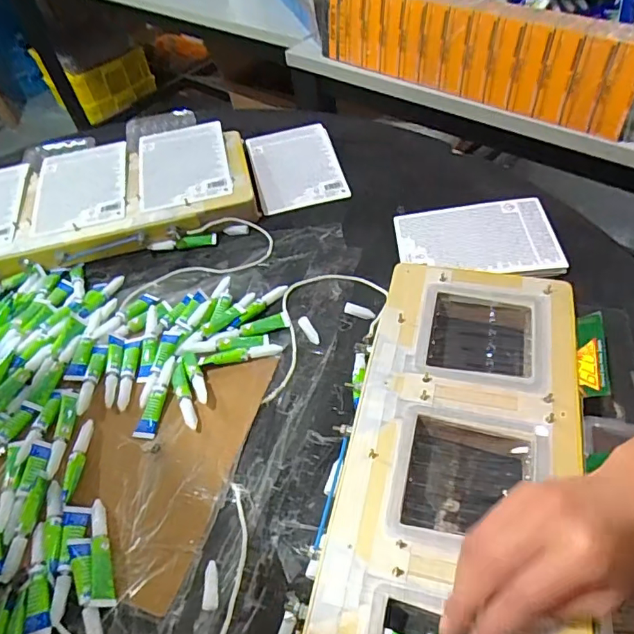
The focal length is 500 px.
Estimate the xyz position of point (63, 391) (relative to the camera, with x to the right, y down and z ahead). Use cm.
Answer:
(-24.2, 7.1, 48.0)

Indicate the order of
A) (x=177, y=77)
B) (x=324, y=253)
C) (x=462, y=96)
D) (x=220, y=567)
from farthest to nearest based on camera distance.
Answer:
(x=177, y=77) → (x=462, y=96) → (x=324, y=253) → (x=220, y=567)

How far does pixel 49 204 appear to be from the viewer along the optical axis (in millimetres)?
635

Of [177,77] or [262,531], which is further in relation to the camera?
[177,77]

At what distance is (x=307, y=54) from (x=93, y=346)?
670mm

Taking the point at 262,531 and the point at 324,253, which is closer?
the point at 262,531

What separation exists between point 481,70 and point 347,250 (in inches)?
15.09

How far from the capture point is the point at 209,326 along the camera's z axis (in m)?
0.512

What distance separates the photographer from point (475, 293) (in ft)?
1.582

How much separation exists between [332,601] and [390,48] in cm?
78.2

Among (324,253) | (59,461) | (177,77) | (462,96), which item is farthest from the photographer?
(177,77)

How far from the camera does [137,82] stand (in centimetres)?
232.9

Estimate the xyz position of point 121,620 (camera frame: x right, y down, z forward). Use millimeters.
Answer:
(-141, 219, 363)

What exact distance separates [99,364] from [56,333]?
2.56 inches

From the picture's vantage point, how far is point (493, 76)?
2.349 feet

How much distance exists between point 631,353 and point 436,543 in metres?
0.270

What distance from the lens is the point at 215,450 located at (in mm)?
436

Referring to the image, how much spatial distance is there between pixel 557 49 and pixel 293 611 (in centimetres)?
68.2

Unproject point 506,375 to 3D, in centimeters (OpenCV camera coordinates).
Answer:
(15.8, 4.9, 41.9)

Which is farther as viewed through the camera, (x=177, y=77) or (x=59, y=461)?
(x=177, y=77)

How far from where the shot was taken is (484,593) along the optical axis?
0.263m

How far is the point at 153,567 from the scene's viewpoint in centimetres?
38.3

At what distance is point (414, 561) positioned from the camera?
33.7 cm
